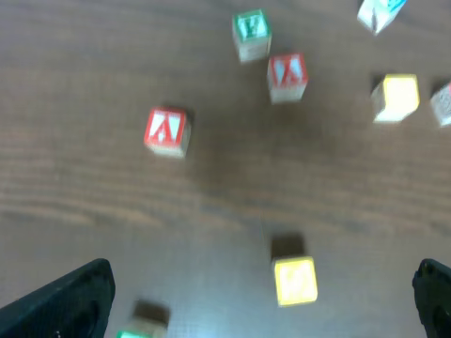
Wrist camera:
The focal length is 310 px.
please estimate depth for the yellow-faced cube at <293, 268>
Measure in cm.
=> 23.8 cm
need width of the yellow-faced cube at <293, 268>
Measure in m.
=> 0.030 m
